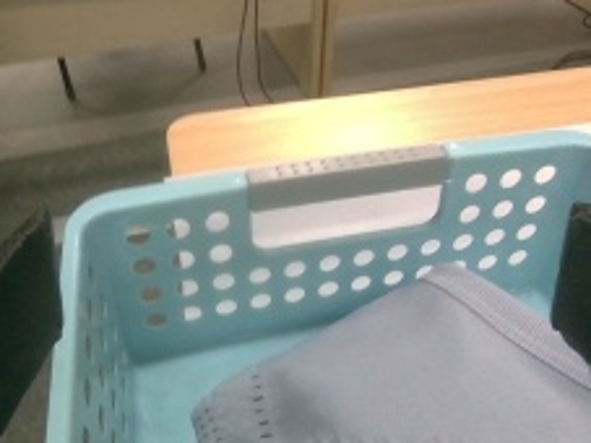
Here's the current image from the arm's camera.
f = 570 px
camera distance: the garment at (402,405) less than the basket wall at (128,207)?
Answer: Yep.
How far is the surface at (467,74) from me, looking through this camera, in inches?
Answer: About 70 inches from the camera.
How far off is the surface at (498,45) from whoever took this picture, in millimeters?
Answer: It's 1908 millimeters away.
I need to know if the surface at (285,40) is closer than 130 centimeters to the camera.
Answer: Nope.
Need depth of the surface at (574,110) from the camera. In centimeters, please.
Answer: 45 centimeters or so.
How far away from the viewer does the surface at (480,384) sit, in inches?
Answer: Close to 7 inches.
